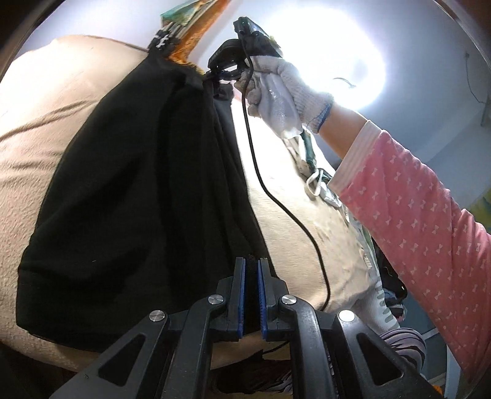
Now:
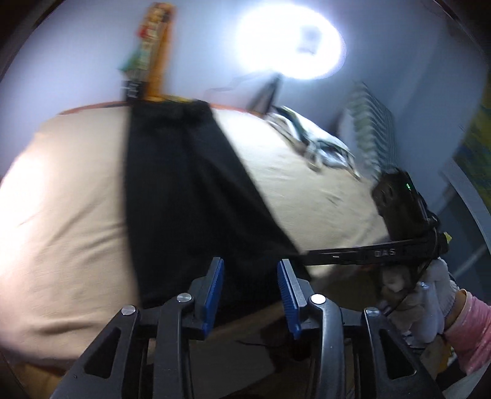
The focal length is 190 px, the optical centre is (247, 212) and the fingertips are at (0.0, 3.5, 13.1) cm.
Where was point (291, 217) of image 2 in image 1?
[276, 238]
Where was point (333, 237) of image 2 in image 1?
[313, 279]
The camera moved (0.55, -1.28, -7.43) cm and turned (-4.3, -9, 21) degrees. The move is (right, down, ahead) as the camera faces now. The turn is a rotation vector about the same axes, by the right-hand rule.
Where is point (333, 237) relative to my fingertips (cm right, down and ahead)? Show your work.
Same point in image 1: (313, 279)
Lens distortion: small
Corrected for the turn = (313, 279) rotated by (4.3, 9, -21) degrees = (365, 233)
Disparity in x = 365 − 333 = 32 px
Pixels from centre = 365 − 247 = 118 px
Depth = (focal length × move right − pixels from centre × move ahead) ÷ disparity = (190 × 0.55 − 118 × (-7.43)) ÷ 32 = (104.5 − (-876.74)) ÷ 32 = 981.24 ÷ 32 = 30.7 cm
Right of the camera ≈ 15.1 cm
Down from the camera ≈ 4.4 cm
Offset = (right, down, depth) − fingertips = (15.1, 4.4, 30.7) − (0.0, 3.5, 13.1) = (15.1, 0.9, 17.6) cm
Would the fingertips close on that exact spot? no
